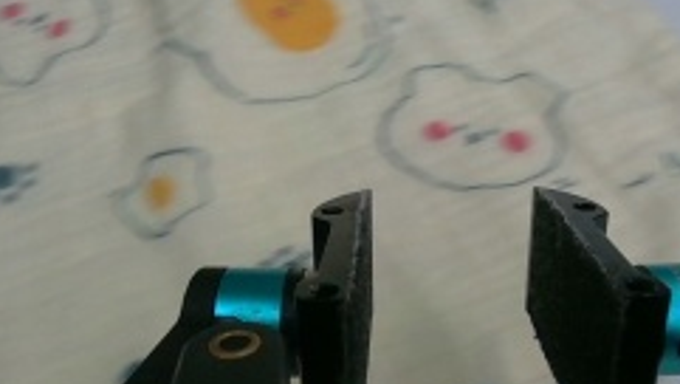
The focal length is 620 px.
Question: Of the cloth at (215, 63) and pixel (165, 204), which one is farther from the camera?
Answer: the cloth at (215, 63)

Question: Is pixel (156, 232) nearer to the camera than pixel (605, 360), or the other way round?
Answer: pixel (605, 360)

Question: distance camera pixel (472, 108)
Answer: approximately 191 millimetres

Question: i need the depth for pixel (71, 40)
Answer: approximately 228 millimetres

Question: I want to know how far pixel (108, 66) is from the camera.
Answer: approximately 219 millimetres

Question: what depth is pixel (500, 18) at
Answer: approximately 213 millimetres

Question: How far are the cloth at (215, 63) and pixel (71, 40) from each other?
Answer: approximately 56 millimetres

